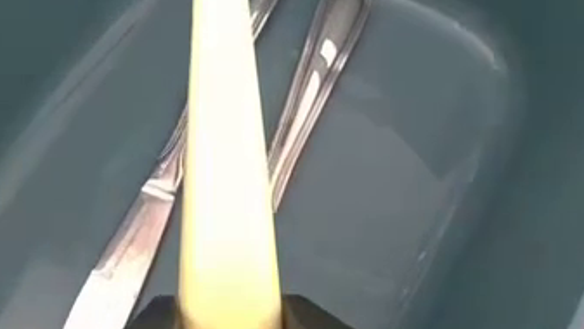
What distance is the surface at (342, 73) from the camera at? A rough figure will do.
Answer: The estimated depth of the surface at (342, 73) from the camera is 22 centimeters.
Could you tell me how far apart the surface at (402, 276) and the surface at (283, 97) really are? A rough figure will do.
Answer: The estimated distance from the surface at (283, 97) to the surface at (402, 276) is 8 centimeters.
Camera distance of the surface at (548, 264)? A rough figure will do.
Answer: From the viewpoint of this photo, the surface at (548, 264) is 15 centimeters away.
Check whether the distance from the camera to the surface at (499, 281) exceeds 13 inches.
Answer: No
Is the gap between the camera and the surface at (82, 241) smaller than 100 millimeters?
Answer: No
